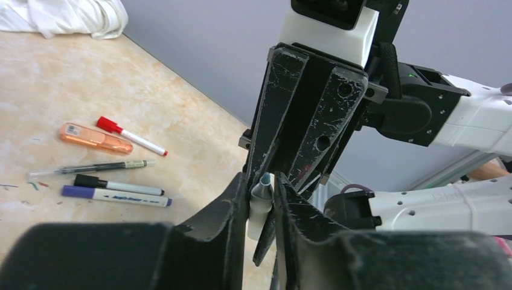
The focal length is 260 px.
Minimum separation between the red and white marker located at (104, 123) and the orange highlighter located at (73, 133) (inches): 0.6 in
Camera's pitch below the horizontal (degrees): 33°
